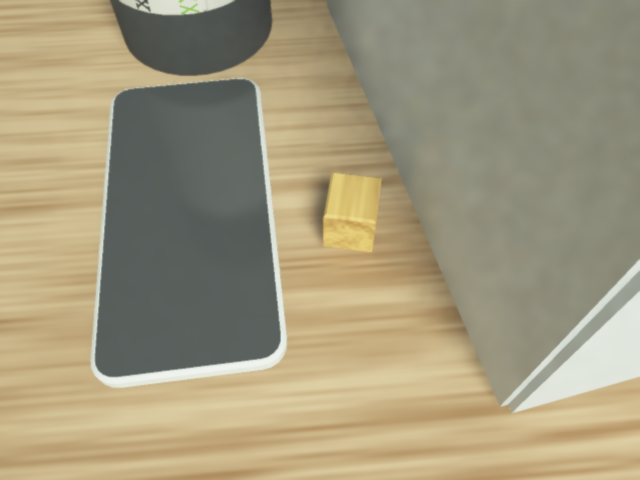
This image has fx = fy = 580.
- From the viewpoint of this shot, is the phone seen at (187, 238) under 0.51 m away? Reply YES or NO.
- YES.
- Is the block seen at (351, 211) less than 0.48 m from the camera? Reply YES or NO.
- YES.
- Depth difference? the spot at (209, 128) vs. the spot at (541, 340). (Unit: m) Reply in plain English.
- 0.111 m.
- what depth is the spot at (185, 218) at
(Unit: m) Reply in plain English.
- Depth: 0.262 m.
- What distance is the spot at (5, 56) from the camera at, in m? Reply in plain English.
- Roughly 0.330 m.
- What's the depth of the spot at (260, 47) in this frame, in m? Reply in plain English.
- It's 0.332 m away.
- How far does the spot at (5, 56) sit from the phone seen at (187, 238), in m? Reply in plain English.
- Close to 0.175 m.
